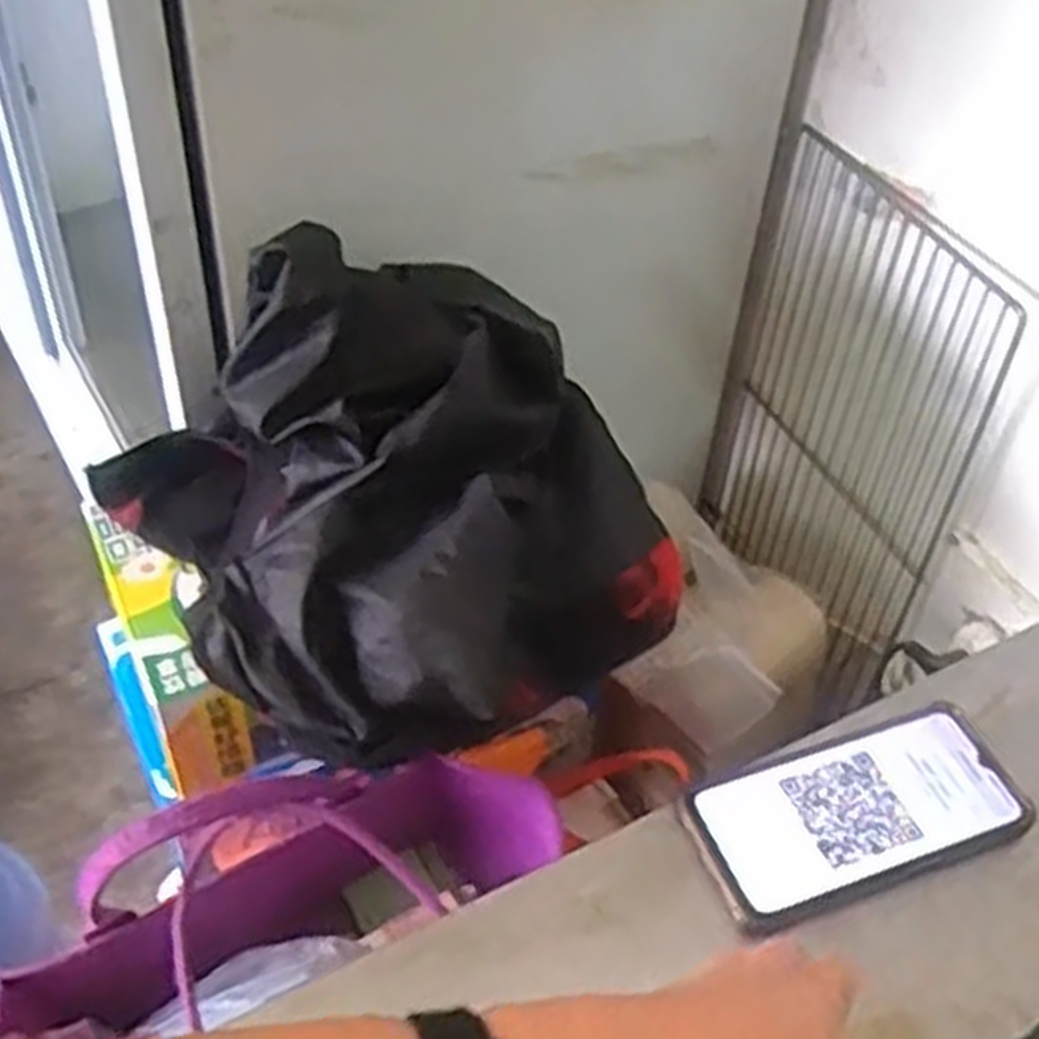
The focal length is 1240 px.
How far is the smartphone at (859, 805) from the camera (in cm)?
61.5
